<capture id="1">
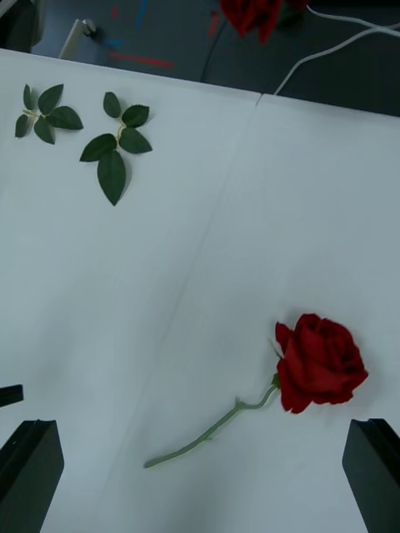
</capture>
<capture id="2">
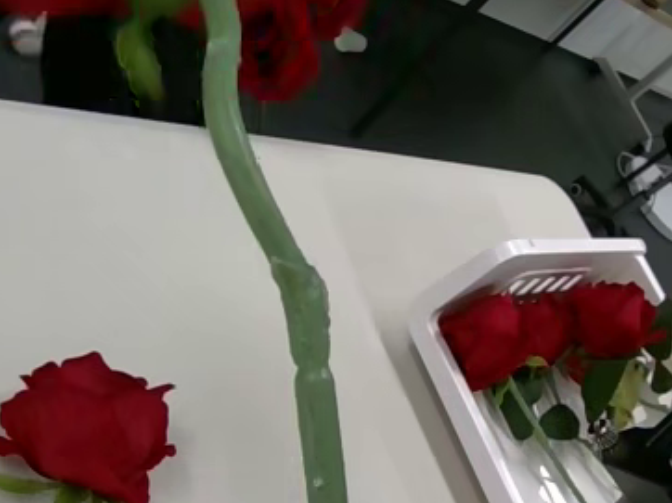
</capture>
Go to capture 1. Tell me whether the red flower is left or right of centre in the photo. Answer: right
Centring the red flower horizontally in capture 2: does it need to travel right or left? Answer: right
